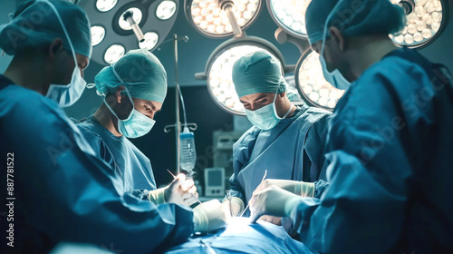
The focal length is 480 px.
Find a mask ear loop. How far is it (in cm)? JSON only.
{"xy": [126, 90], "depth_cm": 157.4}
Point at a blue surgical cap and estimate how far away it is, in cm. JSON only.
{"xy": [135, 76], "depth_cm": 158.2}
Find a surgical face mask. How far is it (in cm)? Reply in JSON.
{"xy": [336, 73], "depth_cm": 116.8}
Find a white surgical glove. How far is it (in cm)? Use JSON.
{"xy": [289, 186], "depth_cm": 136.8}
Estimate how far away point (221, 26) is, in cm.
190.2
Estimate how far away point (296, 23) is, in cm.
185.4
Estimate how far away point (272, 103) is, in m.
1.583
